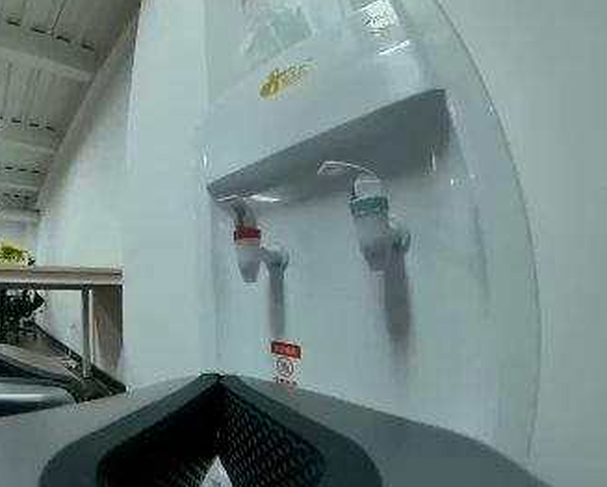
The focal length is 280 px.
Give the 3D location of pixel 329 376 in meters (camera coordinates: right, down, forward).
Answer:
(0.027, 0.120, 0.248)

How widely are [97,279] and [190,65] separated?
1.01 meters

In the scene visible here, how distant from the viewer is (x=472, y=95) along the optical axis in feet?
0.57

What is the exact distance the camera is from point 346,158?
251 mm

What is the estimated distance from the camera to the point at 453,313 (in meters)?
0.20

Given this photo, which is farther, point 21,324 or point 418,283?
point 21,324

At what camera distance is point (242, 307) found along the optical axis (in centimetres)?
30.8

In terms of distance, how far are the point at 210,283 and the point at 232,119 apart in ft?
0.61

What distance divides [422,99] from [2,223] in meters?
5.96

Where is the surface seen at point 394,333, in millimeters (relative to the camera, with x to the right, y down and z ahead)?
(74, 71, 223)

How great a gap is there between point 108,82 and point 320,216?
2.76 m

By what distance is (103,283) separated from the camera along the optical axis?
108.4cm

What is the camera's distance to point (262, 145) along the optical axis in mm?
262

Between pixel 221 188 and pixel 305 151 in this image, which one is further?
pixel 221 188

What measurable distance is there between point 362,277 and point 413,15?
0.22 metres

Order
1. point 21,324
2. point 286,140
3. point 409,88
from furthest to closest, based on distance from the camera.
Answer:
point 21,324 → point 286,140 → point 409,88

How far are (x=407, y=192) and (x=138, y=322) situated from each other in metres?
0.87

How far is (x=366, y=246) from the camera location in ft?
0.63

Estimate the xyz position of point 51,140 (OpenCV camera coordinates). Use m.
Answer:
(-3.525, -1.535, 2.808)

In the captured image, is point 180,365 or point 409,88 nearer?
point 409,88

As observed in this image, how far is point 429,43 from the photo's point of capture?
18.4 centimetres

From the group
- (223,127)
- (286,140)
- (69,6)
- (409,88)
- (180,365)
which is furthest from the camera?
(69,6)

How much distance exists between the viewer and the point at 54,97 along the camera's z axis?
7.483 ft
